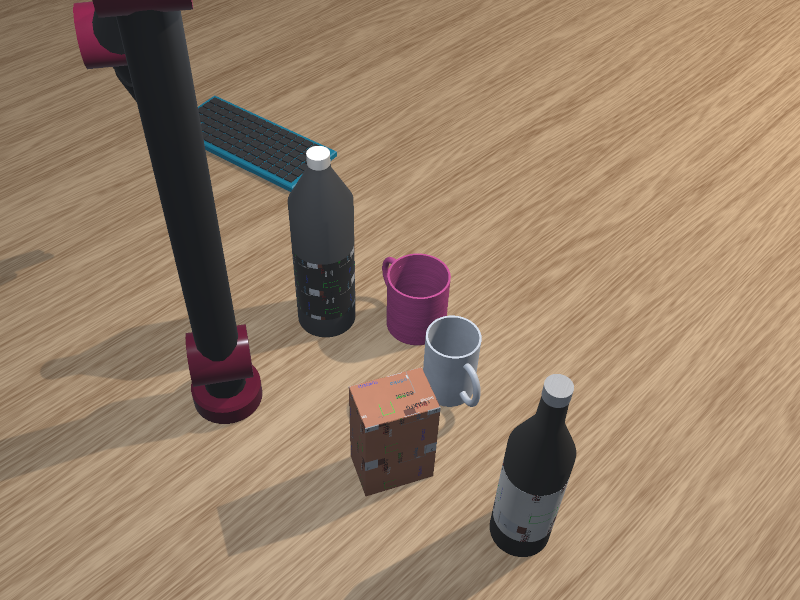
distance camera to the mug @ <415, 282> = 1.29 m
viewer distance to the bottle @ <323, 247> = 1.13 m
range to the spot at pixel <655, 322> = 1.31 m
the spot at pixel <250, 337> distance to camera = 1.27 m
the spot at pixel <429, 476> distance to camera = 1.11 m
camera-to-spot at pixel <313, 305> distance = 1.22 m
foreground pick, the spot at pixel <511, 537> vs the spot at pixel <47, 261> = The spot at pixel <511, 537>
